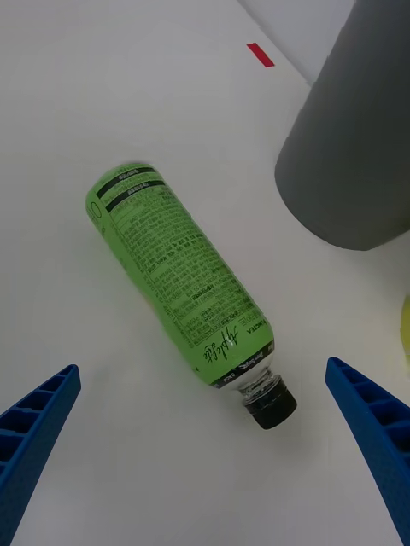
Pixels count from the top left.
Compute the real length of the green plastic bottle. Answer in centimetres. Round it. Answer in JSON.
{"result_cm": 20}
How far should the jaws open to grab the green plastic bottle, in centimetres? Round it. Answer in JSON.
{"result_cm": 6}
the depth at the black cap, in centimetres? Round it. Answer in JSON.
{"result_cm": 21}
